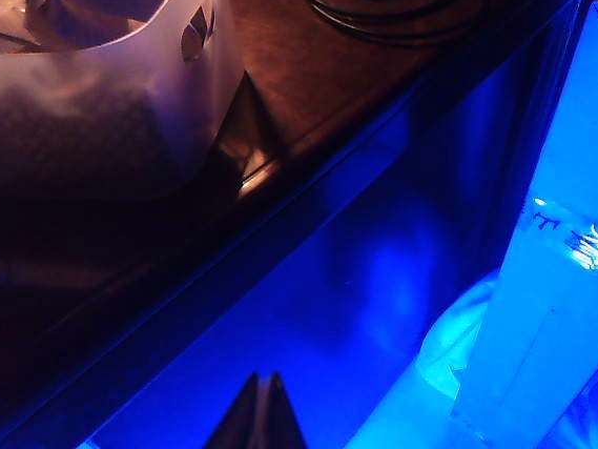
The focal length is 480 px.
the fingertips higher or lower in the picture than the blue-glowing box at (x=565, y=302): lower
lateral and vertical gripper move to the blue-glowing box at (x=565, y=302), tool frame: right: 23.9 cm, then down: 23.1 cm
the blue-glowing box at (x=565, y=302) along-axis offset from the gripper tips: 26.6 cm
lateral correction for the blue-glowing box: right: 23.9 cm
